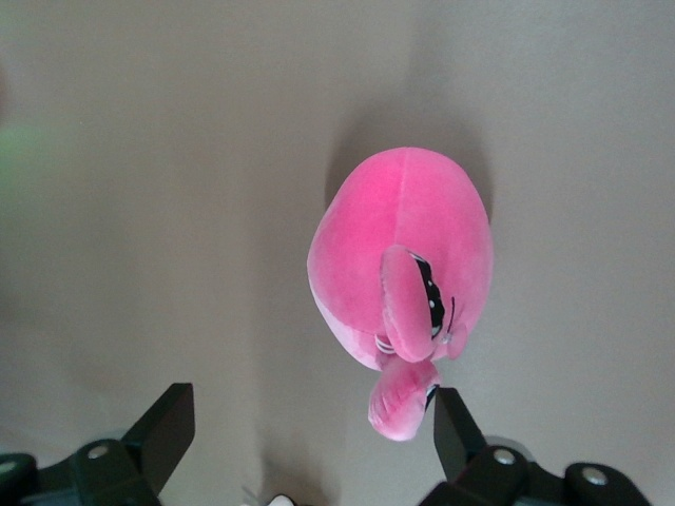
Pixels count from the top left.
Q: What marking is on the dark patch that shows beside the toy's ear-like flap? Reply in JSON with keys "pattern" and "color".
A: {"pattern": "dots", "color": "white"}
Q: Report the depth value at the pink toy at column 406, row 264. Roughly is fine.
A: I'd say 9 in.
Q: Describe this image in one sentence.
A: A pink plush toy lies on a plain pale grey surface, with two black gripper fingers reaching in from the bottom of the frame.
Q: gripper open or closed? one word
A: Open
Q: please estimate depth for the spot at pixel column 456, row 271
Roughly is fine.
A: Approximately 10 in.
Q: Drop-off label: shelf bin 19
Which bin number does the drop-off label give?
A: Bin 19
